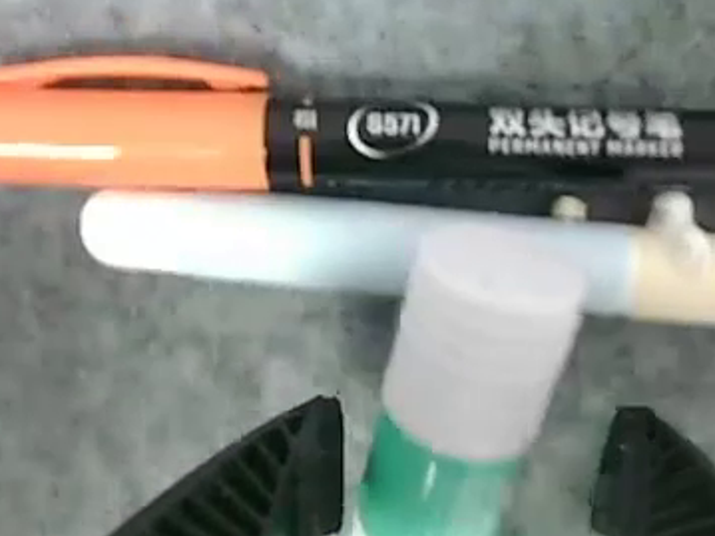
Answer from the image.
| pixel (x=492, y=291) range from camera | 9.6 centimeters |
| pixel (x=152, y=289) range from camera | 12.7 centimeters |
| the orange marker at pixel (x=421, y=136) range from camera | 10.9 centimeters |
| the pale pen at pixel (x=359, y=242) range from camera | 11.3 centimeters |
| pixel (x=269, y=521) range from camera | 10.3 centimeters |
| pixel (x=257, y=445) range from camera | 11.4 centimeters |
